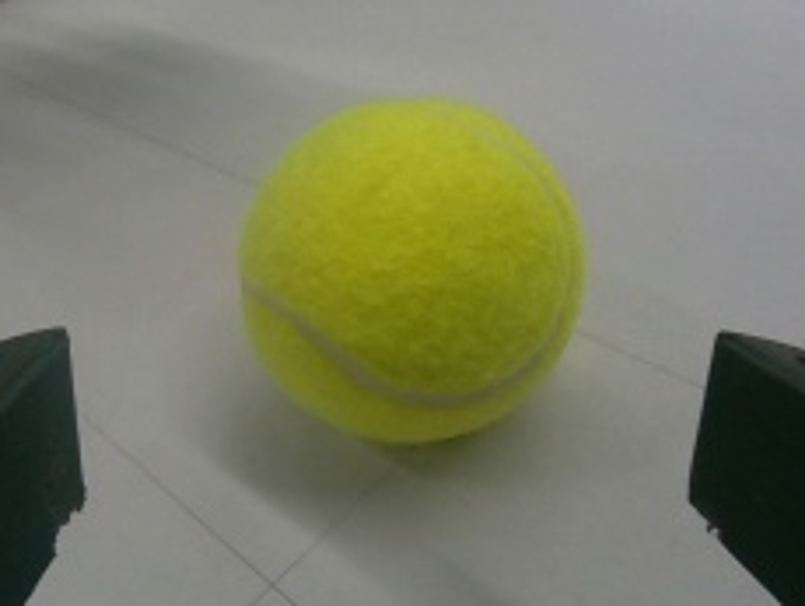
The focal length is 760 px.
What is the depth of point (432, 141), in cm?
12.7
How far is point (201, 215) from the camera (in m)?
0.238
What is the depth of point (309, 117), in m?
0.275
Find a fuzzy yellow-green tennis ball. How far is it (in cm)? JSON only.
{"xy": [411, 260], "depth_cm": 12.1}
